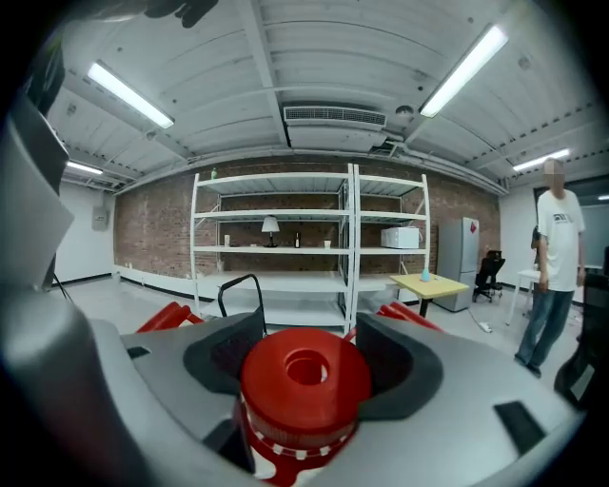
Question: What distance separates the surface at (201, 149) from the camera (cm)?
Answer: ~216 centimeters.

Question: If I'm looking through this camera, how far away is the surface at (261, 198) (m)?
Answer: ~2.23 meters.

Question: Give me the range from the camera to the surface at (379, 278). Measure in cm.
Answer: ~194 centimeters.

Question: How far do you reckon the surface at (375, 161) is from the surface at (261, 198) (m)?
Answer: ~2.09 meters.

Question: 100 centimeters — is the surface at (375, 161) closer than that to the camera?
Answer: Nope.

